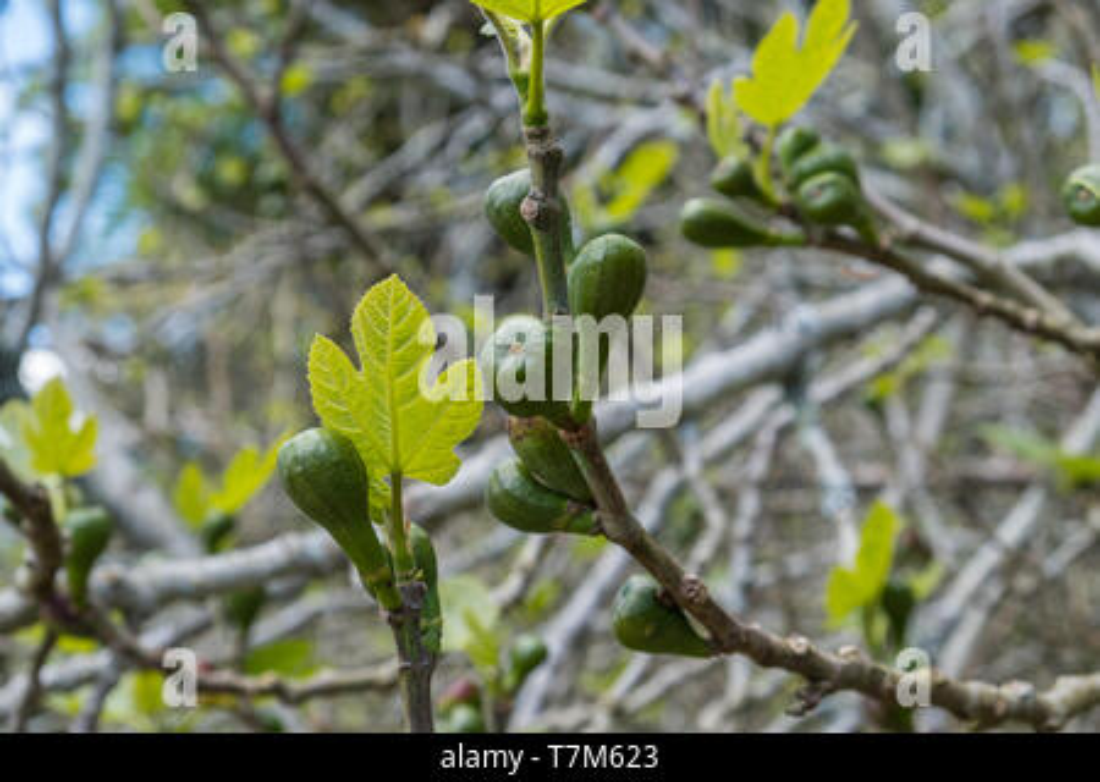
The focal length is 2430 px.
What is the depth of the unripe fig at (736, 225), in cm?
65.0
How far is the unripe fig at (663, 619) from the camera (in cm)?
53.4
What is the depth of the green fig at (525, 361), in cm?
48.5
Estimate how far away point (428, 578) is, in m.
0.516
